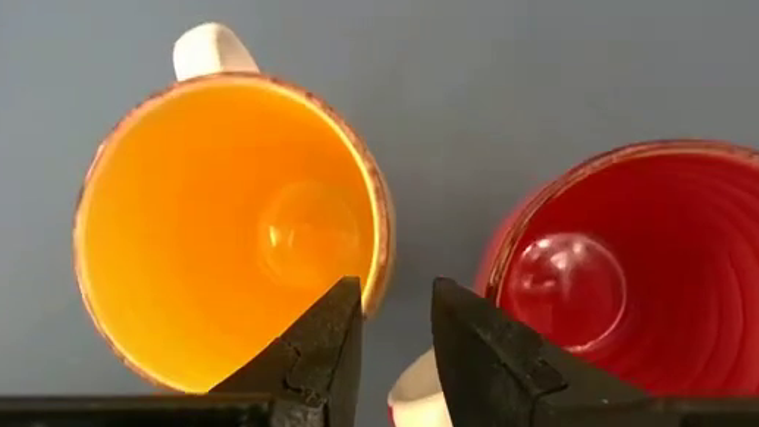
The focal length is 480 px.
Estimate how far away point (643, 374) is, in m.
0.166
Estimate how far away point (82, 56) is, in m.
0.247
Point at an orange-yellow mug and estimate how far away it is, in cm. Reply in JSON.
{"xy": [184, 216], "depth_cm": 15.8}
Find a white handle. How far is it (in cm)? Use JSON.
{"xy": [210, 53], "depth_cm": 14.7}
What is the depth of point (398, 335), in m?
0.217
